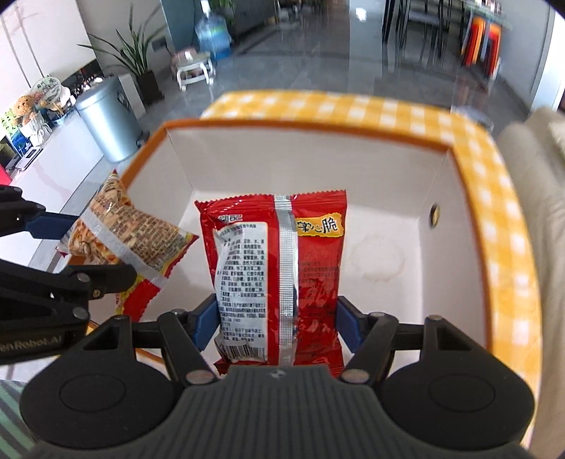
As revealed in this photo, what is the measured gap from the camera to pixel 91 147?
106.7 centimetres

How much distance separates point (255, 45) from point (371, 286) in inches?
95.86

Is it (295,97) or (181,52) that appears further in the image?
(181,52)

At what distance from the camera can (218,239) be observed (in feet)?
0.399

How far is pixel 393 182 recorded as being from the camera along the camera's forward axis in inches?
9.20

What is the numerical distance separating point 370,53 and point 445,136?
73.87 inches

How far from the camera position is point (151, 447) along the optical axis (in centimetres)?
3.1

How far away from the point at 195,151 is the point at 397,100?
1.343 m

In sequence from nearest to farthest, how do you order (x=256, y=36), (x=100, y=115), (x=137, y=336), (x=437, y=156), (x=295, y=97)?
(x=137, y=336) < (x=437, y=156) < (x=295, y=97) < (x=100, y=115) < (x=256, y=36)

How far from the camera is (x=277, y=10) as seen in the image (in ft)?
8.015

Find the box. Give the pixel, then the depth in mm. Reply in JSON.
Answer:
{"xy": [444, 259], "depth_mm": 205}

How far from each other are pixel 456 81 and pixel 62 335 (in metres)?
2.272

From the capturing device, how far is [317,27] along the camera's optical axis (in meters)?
2.227

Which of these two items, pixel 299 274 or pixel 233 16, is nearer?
pixel 299 274

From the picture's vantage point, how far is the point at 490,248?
0.816ft

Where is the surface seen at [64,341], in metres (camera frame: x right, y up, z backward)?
(-0.093, -0.045, -0.079)

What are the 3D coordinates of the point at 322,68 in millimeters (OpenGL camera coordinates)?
(287, 1106, -1461)

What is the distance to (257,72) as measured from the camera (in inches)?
58.63
